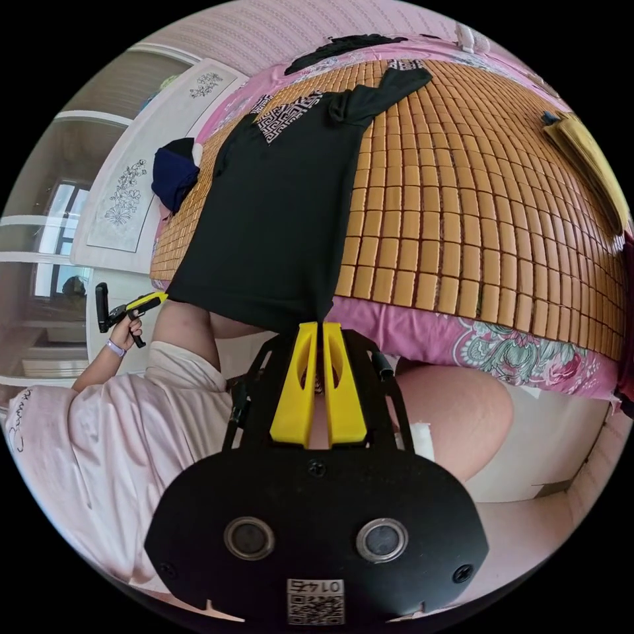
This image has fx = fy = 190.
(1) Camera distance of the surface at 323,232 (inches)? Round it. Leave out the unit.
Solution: 9
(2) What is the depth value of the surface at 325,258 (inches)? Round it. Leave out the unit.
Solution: 9
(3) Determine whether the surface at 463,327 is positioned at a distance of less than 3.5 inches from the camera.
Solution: no
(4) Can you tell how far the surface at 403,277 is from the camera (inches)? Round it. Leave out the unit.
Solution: 8
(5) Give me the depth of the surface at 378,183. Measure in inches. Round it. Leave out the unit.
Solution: 8
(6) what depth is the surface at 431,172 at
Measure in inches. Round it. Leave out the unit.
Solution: 7
